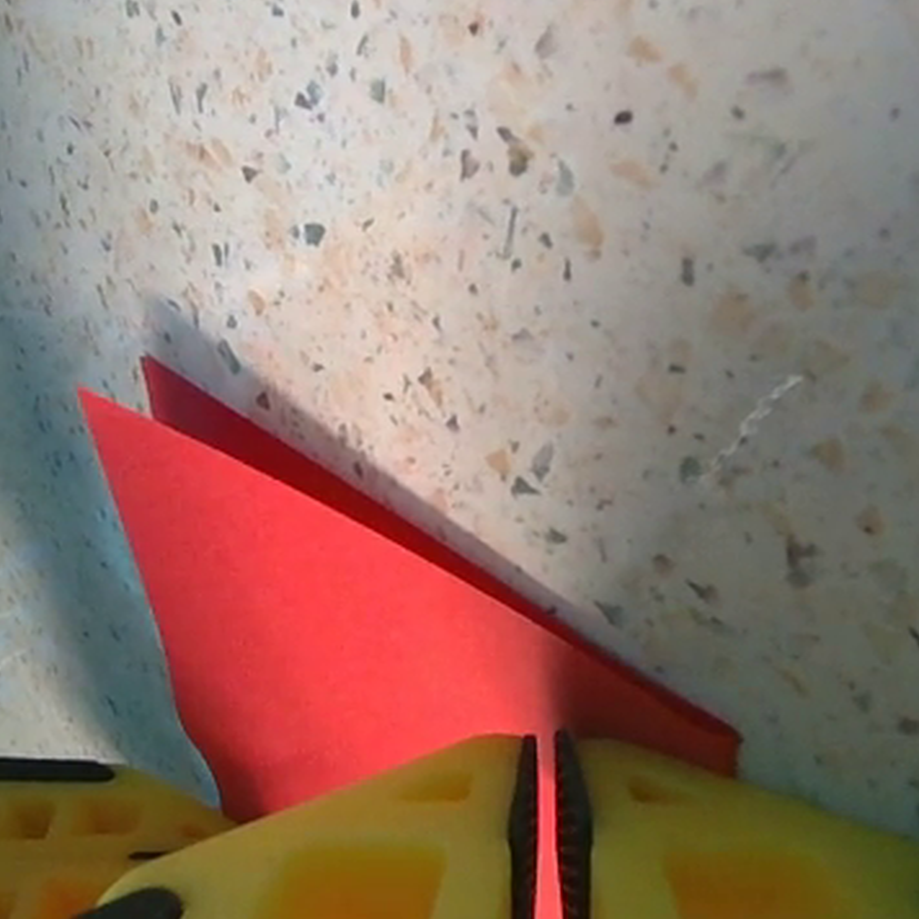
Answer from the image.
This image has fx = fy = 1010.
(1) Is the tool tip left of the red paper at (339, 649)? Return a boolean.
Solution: false
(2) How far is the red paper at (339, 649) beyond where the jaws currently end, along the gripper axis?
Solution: about 27 mm
